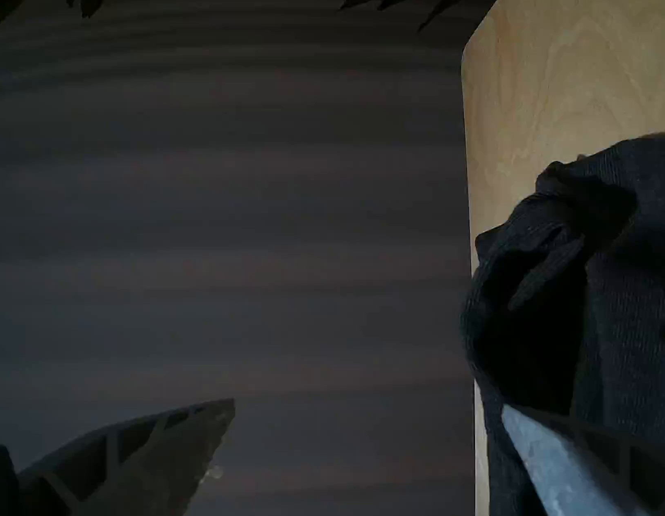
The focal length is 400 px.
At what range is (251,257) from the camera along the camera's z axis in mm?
823

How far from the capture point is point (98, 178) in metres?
0.819

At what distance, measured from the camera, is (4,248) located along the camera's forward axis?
795mm

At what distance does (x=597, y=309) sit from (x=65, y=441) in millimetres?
988

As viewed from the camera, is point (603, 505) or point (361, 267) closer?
point (603, 505)

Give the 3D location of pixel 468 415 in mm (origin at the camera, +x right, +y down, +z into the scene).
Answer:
(301, 348, 832)

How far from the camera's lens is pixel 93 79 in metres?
0.837

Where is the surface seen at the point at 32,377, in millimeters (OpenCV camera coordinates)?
(-636, 241, 779)

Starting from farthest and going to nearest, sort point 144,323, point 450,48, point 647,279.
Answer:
1. point 450,48
2. point 144,323
3. point 647,279

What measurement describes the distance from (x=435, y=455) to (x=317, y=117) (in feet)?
2.554

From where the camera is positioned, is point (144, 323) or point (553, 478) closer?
point (553, 478)

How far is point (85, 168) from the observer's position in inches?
32.26

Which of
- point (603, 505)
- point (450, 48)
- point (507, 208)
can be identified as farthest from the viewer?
point (450, 48)

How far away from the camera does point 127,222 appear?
2.670ft

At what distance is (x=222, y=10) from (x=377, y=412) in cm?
93.9

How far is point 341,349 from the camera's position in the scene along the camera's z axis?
32.35 inches

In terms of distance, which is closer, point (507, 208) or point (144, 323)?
point (507, 208)

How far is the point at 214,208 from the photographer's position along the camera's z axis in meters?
0.827

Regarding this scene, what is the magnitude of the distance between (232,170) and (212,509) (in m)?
0.715

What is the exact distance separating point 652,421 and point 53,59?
115.2 centimetres

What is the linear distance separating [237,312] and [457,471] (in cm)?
59.9

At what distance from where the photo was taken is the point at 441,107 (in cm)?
87.5

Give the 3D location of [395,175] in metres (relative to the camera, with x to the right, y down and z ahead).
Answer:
(0.132, -0.179, 0.856)
